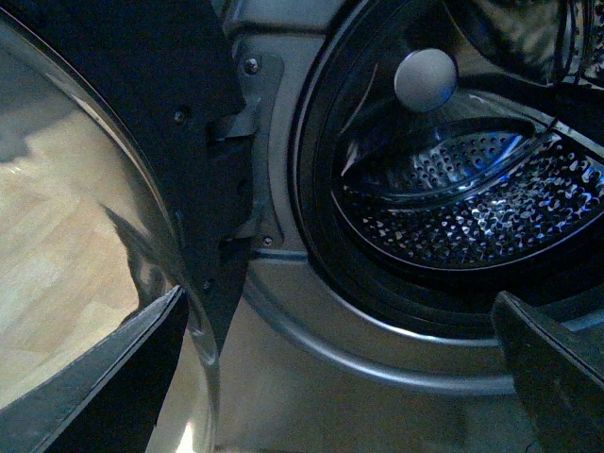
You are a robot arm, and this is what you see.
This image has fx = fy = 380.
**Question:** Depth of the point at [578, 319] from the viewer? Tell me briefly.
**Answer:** I'd estimate 0.428 m.

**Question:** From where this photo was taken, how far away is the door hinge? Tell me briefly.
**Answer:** Roughly 0.283 m.

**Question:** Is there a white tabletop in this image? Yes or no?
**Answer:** no

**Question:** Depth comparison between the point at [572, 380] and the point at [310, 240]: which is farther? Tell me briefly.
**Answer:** The farther one is the point at [310, 240].

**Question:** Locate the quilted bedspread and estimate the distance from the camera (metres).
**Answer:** This photo doesn't show any quilted bedspread.

